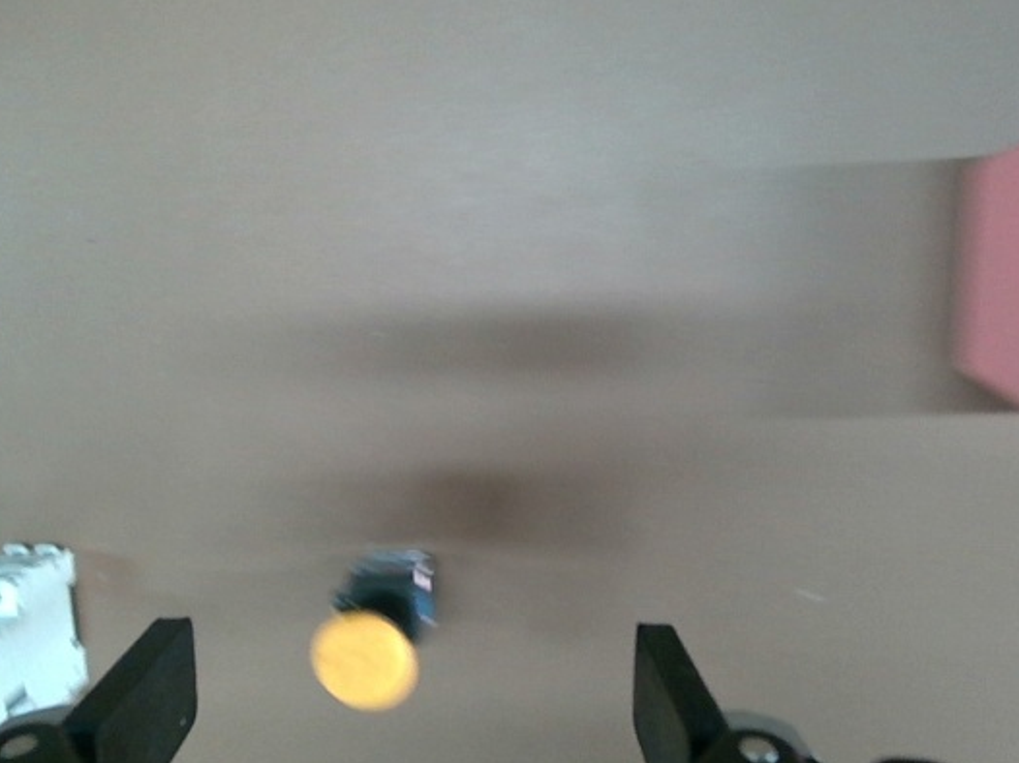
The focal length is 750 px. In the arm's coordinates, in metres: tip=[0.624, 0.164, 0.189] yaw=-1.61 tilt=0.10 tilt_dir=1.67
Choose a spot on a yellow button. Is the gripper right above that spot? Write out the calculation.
Yellow button: at (365, 663)
Going straight down, the gripper lands at: (484, 445)
Offset right in the picture: about -0.040 m
Offset up in the picture: about -0.068 m
Picture right, in the arm's axes = (cos(yaw), sin(yaw)) = (cos(-1.61), sin(-1.61)) = (-0.039, -0.999)
Picture up, in the arm's axes = (-sin(yaw), cos(yaw)) = (0.999, -0.039)
Move = offset right * picture right + offset up * picture up = -0.040 * (-0.039, -0.999) + (-0.068) * (0.999, -0.039) = (-0.066, 0.043) m
New position = tip + move = (0.624, 0.164) + (-0.066, 0.043) = (0.558, 0.207) m
Distance to move = sqrt((-0.066)^2 + 0.043^2) = 0.079 m
Lined up (within 0.02 m)? 0.079 >= 0.02, so no
